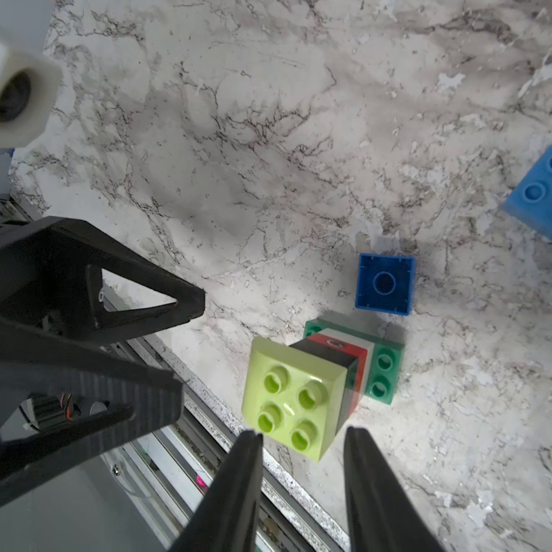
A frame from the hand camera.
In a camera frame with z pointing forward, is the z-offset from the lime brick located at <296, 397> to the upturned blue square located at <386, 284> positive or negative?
positive
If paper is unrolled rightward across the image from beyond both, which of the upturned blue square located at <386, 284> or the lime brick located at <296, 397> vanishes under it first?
the lime brick
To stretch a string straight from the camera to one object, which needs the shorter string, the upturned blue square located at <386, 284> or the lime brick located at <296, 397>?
the lime brick
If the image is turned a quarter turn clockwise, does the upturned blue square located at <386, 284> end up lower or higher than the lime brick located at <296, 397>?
lower
